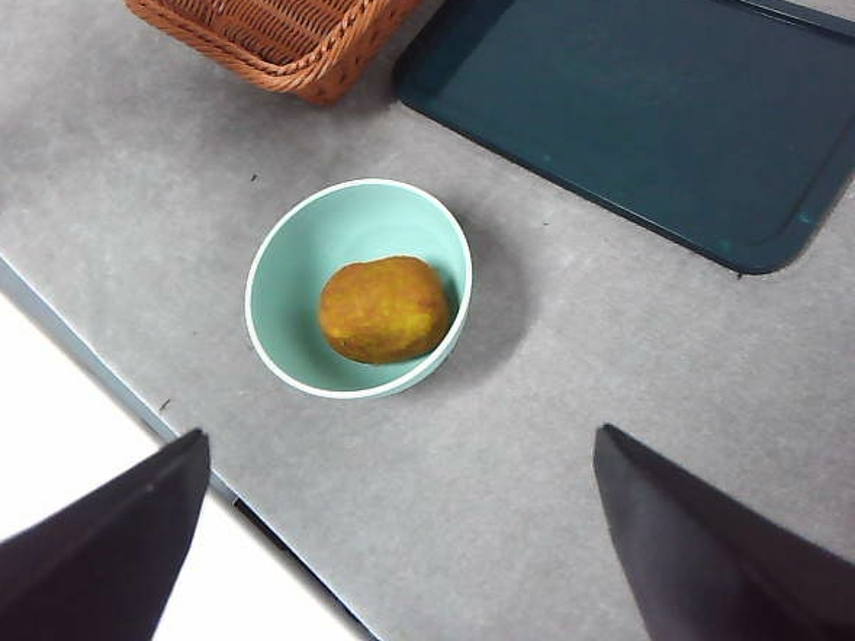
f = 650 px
Q1. Would the basket seen at (276,5) need to move right to be level horizontally with the gripper, the gripper staying put? Write 1 for yes and 0 for no.
A1. 1

Q2. To move away from the basket seen at (276,5), should the gripper go up or down in the image?
A2. Down.

Q3. Imagine sliding the golden oval fruit seen at (383,309) to where the basket seen at (276,5) is: how far left/right, up/down and forward/back does it go, by the camera's axes?
A3. 3.3 in left, 8.6 in up and 6.0 in forward.

